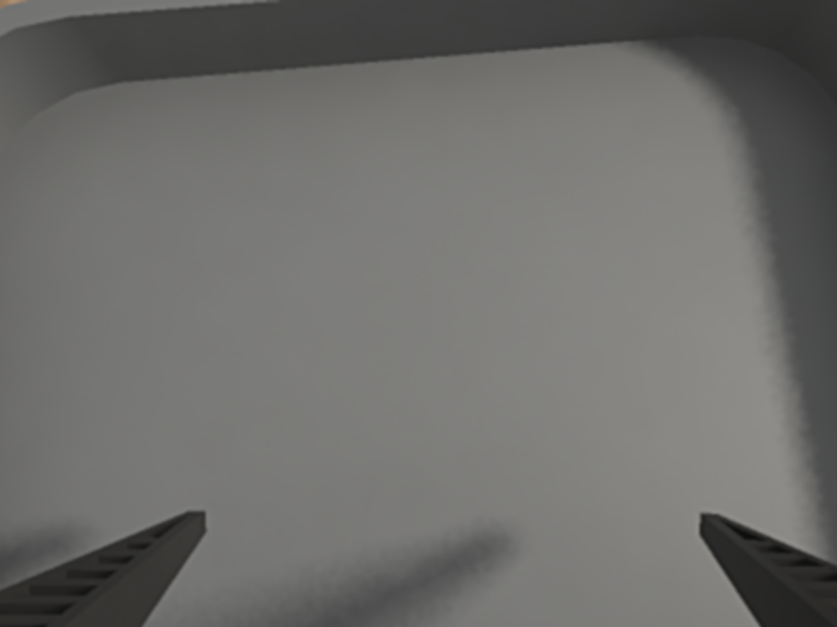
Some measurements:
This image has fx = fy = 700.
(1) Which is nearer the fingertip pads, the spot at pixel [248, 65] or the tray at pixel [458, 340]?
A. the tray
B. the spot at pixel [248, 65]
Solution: A
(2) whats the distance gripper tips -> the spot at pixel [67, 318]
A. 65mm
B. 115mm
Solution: B
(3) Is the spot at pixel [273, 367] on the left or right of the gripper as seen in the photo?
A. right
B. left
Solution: B
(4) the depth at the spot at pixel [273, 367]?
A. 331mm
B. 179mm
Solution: B
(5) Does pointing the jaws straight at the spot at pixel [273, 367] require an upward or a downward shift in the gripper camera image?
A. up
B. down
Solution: A
